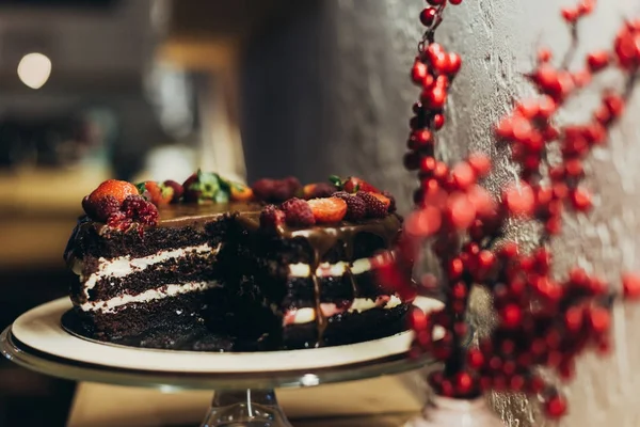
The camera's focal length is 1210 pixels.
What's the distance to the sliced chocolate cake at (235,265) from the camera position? About 33.3 inches
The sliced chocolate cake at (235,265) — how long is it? About 8.3 inches
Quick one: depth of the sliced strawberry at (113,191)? About 31.3 inches
